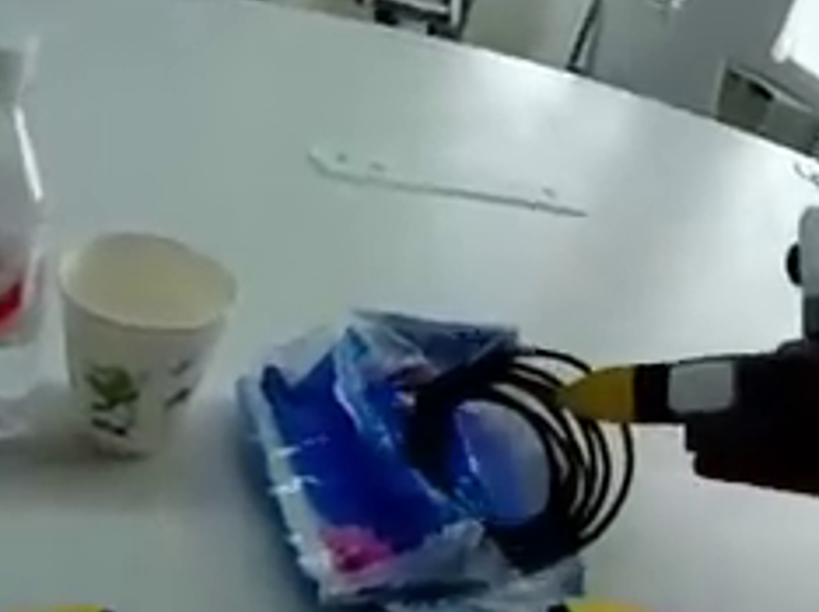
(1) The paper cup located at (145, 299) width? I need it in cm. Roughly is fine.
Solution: I'd say 6 cm.
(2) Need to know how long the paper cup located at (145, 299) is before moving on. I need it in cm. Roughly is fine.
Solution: Maybe 10 cm.
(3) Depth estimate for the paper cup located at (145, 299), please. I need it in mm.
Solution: Roughly 304 mm.
